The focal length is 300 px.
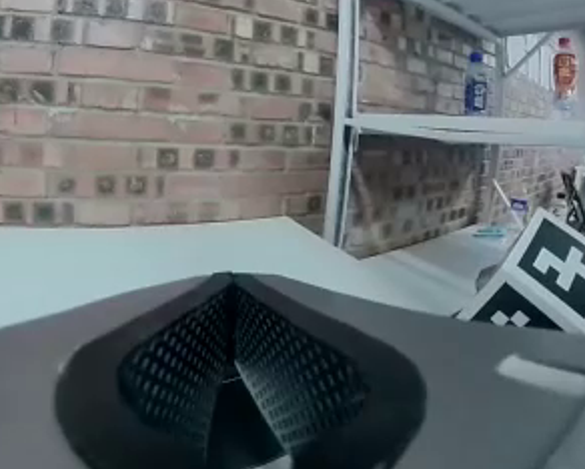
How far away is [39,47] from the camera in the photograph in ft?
1.167

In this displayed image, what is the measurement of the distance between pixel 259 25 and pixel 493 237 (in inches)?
49.17

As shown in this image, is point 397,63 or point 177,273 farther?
point 397,63

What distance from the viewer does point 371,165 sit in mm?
905

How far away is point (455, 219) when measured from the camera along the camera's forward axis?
132.4cm

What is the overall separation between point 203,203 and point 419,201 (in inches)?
31.70

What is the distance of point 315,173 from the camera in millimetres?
797

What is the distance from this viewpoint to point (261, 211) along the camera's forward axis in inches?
29.38

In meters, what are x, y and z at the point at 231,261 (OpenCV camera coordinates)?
(-0.105, 0.050, 0.540)

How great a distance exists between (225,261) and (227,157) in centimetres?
24.5

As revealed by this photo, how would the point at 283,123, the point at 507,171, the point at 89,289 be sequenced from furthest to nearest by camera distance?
the point at 507,171
the point at 283,123
the point at 89,289

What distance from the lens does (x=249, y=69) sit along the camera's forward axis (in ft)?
1.958

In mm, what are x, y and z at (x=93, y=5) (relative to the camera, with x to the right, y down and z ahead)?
(-373, -412, 374)

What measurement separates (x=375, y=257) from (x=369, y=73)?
560 millimetres

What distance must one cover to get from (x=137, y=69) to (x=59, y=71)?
0.155 m

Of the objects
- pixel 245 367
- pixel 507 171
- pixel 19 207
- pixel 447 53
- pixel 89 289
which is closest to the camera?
pixel 245 367

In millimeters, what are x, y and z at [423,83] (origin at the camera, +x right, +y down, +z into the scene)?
(485, -498, 959)

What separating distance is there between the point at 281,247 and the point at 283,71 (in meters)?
0.407

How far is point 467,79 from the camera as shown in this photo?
84.1 cm

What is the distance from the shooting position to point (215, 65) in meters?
0.552

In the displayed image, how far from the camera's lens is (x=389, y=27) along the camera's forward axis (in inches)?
31.22

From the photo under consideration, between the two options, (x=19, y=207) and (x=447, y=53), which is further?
(x=447, y=53)

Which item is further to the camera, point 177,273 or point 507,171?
point 507,171
